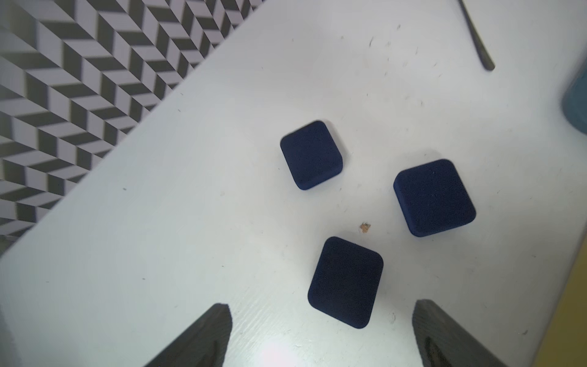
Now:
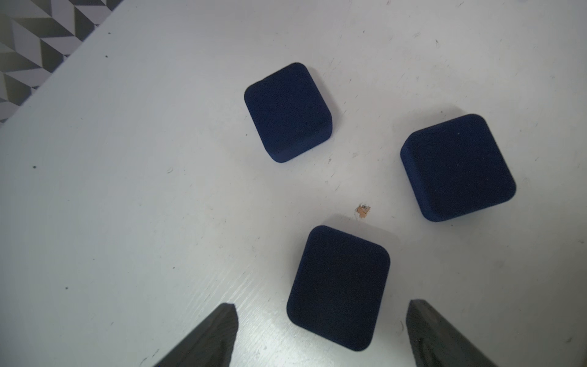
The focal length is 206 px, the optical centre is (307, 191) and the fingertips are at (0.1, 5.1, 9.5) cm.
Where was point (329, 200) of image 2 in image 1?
[339, 219]
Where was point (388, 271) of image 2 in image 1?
[382, 271]
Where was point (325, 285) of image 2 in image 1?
[335, 280]
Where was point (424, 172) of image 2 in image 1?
[409, 200]
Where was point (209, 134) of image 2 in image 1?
[251, 168]
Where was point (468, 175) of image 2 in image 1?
[441, 202]
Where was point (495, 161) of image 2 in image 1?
[460, 193]
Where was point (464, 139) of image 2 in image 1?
[437, 177]
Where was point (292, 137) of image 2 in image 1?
[313, 172]
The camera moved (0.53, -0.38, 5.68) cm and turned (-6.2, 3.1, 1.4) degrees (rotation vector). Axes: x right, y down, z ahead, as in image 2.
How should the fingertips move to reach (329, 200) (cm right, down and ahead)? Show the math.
In image 1: (339, 219)
Lens distortion: small
Corrected for the turn = (339, 219) rotated by (6.2, -3.1, -1.4) degrees = (328, 196)
Parallax in y = 196 - 200 = -4 px, too small to triangulate
Depth: about 15.8 cm
Right of the camera = (x - centre x) * depth / focal length = (329 - 307) * 15.8 / 206 = 1.7 cm
Down from the camera = (y - centre y) * depth / focal length = (200 - 191) * 15.8 / 206 = 0.7 cm
From the fingertips = (right, down, depth) - fingertips = (1.7, 0.7, 15.8) - (0.1, 5.1, 9.5) = (1.6, -4.4, 6.3) cm
Would closing now pinch that exact spot? no
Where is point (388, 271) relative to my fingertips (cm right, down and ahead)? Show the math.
In image 1: (382, 271)
Lens distortion: small
Corrected for the turn = (382, 271) rotated by (6.2, -3.1, -1.4) degrees = (369, 244)
Parallax in y = 244 - 271 = -27 px
Pixels from centre = 244 - 191 = 53 px
Depth = (focal length * move down - pixels from centre * move ahead) / parallax = (206 * (-0.38) - 53 * 5.68) / (-27) = (-78.28 - 301.04) / (-27) = -379.32 / (-27) = 14.0 cm
Right of the camera: about 5.5 cm
Down from the camera: about 5.0 cm
From the fingertips = (right, down, depth) - fingertips = (5.5, 5.0, 14.0) - (0.1, 5.1, 9.5) = (5.4, -0.1, 4.5) cm
Would closing now pinch that exact spot? no
